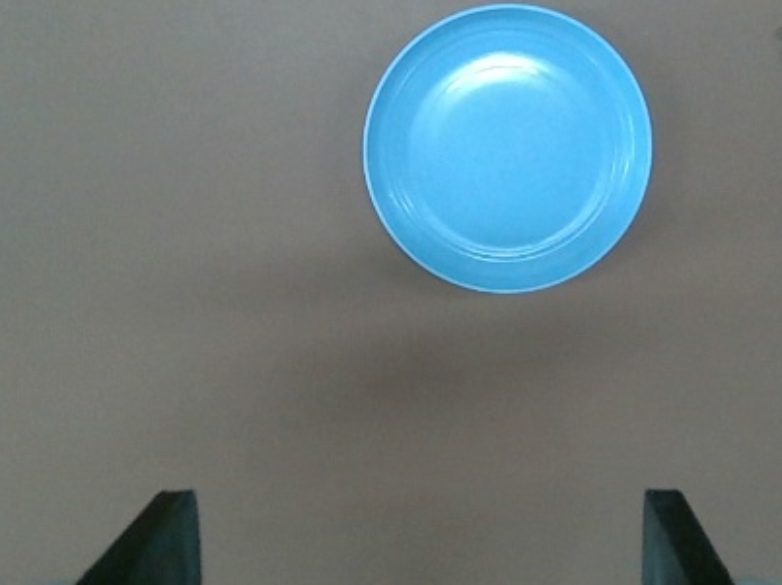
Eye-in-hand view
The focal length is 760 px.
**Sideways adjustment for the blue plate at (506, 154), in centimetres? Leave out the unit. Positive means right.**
+3.5

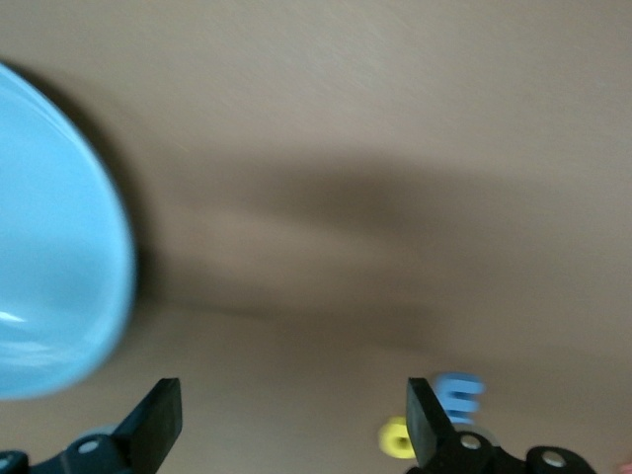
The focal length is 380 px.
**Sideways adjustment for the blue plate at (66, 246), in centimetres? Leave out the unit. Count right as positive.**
-13.2

